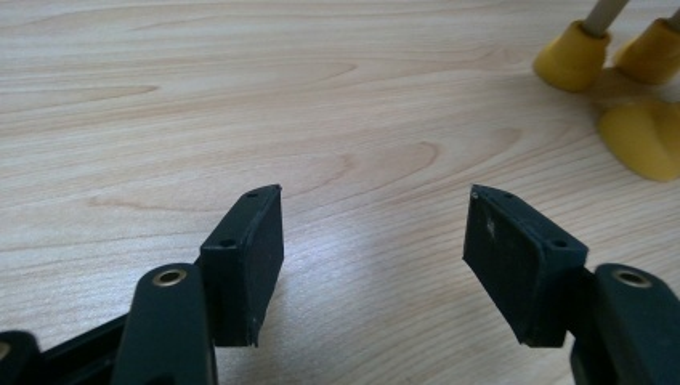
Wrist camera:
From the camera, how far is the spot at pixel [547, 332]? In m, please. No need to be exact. Close to 0.07 m.
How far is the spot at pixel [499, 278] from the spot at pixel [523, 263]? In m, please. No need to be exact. Somewhere around 0.01 m.
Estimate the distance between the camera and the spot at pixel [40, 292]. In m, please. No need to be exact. Its depth is about 0.10 m.
